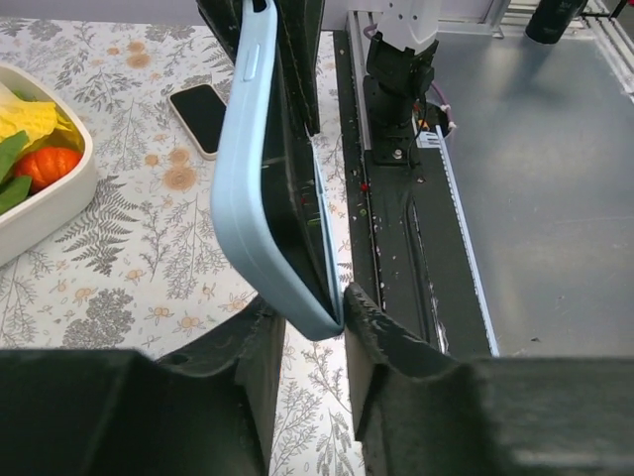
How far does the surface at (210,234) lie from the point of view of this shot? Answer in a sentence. The camera sees the surface at (210,234) at a depth of 49.9 cm.
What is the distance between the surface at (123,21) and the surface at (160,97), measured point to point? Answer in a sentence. The estimated distance from the surface at (160,97) to the surface at (123,21) is 23.6 cm.
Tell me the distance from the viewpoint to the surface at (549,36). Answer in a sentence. Relative to the camera, the surface at (549,36) sits at a depth of 74.8 cm.
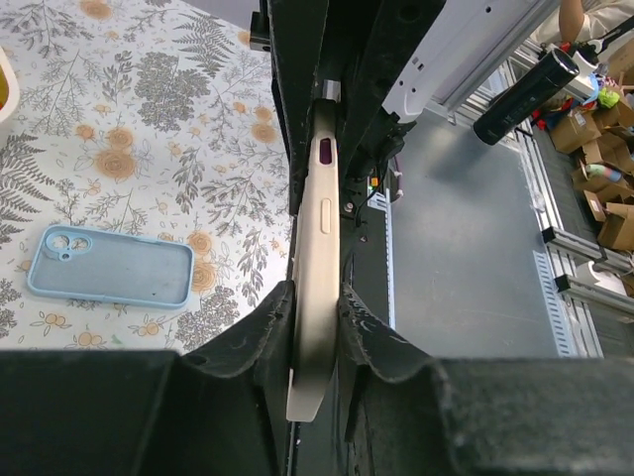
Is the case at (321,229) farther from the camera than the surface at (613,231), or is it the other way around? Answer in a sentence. Comparing the surface at (613,231) and the case at (321,229), the more distant object is the surface at (613,231).
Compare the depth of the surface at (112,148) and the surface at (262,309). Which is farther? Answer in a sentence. Between the surface at (112,148) and the surface at (262,309), the one lying at greater depth is the surface at (112,148).
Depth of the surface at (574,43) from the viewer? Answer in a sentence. From the viewpoint of this photo, the surface at (574,43) is 116.8 cm away.
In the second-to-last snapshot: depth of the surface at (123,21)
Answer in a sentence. From the lens, the surface at (123,21) is about 72.1 cm away.
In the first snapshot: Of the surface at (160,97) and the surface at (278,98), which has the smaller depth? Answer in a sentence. Depth-wise, of the surface at (160,97) and the surface at (278,98), the nearer is the surface at (278,98).
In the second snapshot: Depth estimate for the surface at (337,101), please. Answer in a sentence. Relative to the camera, the surface at (337,101) sits at a depth of 19.6 cm.
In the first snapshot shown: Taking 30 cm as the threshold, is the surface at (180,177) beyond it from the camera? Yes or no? yes
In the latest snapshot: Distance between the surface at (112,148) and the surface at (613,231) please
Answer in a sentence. Going straight from the surface at (112,148) to the surface at (613,231) covers 297.8 cm.
